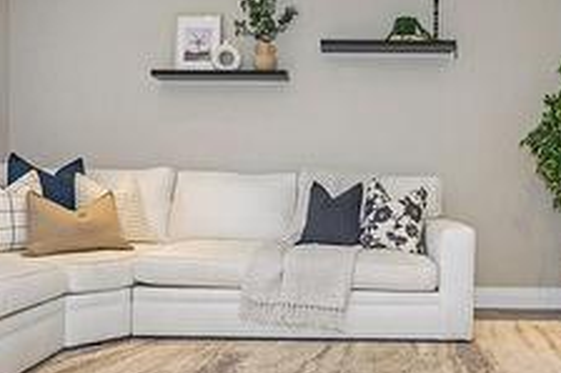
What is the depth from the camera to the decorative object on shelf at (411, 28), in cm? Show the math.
Opposite edges: (386, 36), (432, 36)
True size across the line of sight: about 31.5 cm
Size in the image = 432 - 386 = 46 px
Focal length: about 700 px
Distance = focal length * true size / size in the image = 700 * 31.5 / 46 = 479.3 cm
